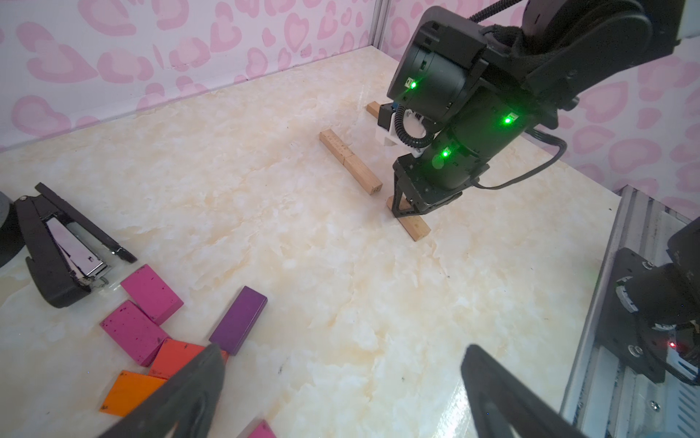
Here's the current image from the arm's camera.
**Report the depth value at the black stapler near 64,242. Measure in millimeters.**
267 mm

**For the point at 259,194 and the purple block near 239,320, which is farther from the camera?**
the point at 259,194

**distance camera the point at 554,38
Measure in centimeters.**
15.8 cm

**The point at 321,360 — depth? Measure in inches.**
10.3 in

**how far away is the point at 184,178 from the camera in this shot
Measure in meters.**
0.367 m

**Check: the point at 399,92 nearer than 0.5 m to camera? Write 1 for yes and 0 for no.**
1

